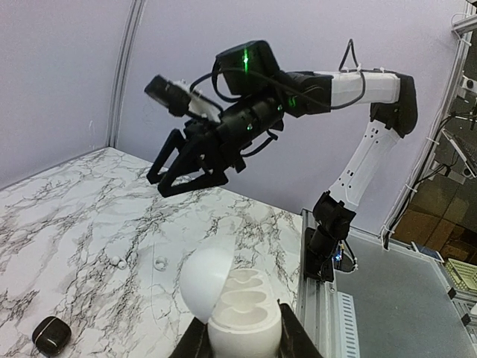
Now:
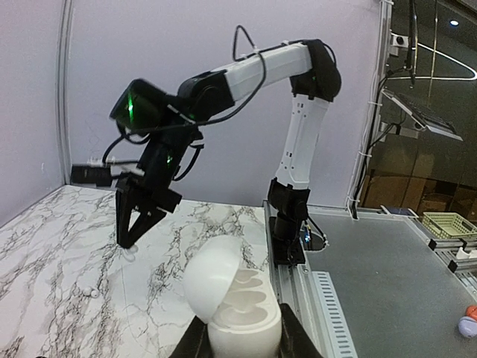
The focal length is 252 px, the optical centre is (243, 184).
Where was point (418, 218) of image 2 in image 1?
[443, 263]
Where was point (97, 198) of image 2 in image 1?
[139, 168]
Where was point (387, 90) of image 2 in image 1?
[447, 131]
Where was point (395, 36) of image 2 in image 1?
[466, 78]
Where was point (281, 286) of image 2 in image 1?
[306, 299]
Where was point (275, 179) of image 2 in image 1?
[327, 192]
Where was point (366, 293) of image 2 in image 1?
[382, 325]
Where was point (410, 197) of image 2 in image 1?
[435, 238]
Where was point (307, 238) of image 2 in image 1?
[338, 257]
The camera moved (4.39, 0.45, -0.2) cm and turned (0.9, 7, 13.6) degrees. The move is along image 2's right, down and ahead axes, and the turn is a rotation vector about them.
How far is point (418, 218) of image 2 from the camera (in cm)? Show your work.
Same point in image 1: (443, 263)
Lens distortion: too large to triangulate
Depth by eye ≈ 77.4 cm
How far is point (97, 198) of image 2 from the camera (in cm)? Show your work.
Same point in image 1: (139, 168)
Lens distortion: too large to triangulate
Depth by eye ≈ 68.4 cm
